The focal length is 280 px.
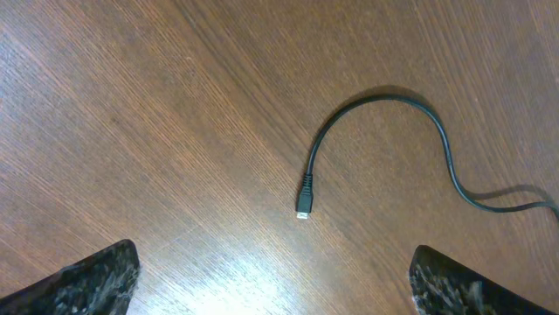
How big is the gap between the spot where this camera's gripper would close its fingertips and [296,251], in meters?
0.21

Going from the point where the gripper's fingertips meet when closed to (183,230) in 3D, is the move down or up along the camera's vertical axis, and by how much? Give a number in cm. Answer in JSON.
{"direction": "down", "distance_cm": 3.5}

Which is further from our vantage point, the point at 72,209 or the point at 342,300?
the point at 342,300

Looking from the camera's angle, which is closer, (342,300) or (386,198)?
(386,198)

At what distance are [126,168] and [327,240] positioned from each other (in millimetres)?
206

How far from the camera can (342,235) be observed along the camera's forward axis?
0.991 feet

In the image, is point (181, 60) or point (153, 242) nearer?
point (181, 60)

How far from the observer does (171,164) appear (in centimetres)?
24.9

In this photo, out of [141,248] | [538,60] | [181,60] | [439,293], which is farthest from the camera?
[538,60]

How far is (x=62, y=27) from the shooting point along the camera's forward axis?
0.21 metres

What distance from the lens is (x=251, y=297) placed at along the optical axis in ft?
0.99

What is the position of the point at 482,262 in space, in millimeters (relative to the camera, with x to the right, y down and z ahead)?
(255, 132, 353)

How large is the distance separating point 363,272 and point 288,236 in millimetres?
104

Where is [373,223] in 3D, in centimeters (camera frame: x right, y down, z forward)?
(10.0, 7.0, 30.5)

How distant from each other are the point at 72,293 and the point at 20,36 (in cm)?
23.2

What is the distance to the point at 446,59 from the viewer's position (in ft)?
0.89

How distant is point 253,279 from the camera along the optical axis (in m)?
0.30

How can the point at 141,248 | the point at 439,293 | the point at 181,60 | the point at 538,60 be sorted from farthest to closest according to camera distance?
1. the point at 538,60
2. the point at 141,248
3. the point at 181,60
4. the point at 439,293

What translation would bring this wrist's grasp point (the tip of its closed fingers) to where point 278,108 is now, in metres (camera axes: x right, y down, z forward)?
(-0.001, -0.077, 0.157)

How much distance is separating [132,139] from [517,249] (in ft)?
1.52

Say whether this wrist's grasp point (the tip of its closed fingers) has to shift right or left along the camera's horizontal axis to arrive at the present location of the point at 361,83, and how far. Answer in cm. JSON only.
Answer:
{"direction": "right", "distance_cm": 7.5}

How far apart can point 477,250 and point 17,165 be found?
48.1 centimetres

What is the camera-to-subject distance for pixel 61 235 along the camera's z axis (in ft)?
0.81

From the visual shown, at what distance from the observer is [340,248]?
30.6cm

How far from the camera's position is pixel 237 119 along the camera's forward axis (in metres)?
0.25

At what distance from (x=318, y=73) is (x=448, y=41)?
5.14 inches

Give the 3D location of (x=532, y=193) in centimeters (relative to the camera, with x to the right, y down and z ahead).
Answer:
(30.3, 4.3, 33.7)
